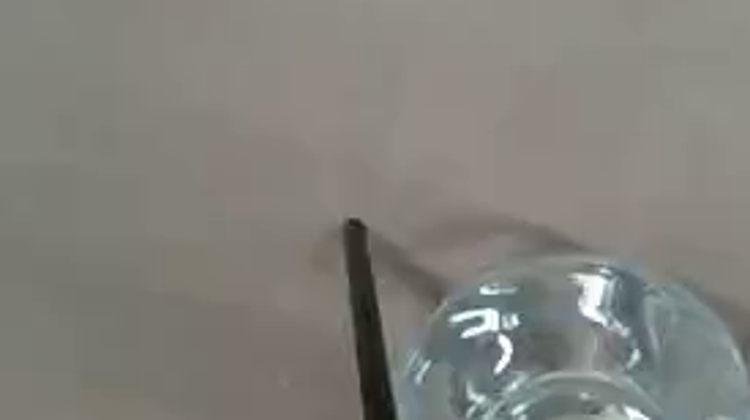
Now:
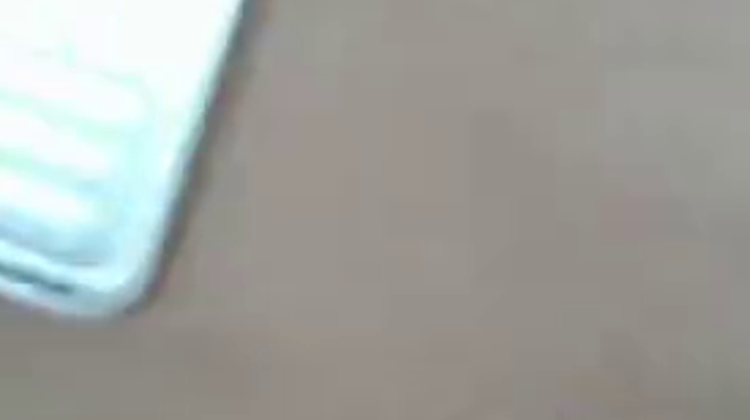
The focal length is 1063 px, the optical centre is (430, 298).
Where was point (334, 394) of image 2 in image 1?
[170, 58]
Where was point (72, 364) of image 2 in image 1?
out of view
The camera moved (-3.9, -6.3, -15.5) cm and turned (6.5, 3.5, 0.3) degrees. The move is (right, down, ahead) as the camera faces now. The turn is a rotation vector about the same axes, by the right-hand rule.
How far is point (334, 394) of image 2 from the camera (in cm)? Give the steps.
Same point in image 1: (170, 58)
Lens distortion: small
With the camera's turn undone = (170, 58) rotated by (-6.5, -3.5, -0.3) degrees = (105, 181)
Shift in x = 105 − 334 = -229 px
Pixels from centre = 105 − 430 = -325 px
Depth = (focal length × move right − pixels from centre × move ahead) ÷ shift = (1063 × (-3.9) − (-325) × (-15.5)) ÷ (-229) = (-4145.7 − 5037.5) ÷ (-229) = -9183.2 ÷ (-229) = 40.1 cm
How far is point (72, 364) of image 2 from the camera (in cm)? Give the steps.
Same point in image 1: out of view, so can't triangulate
Depth ≈ 39.6 cm
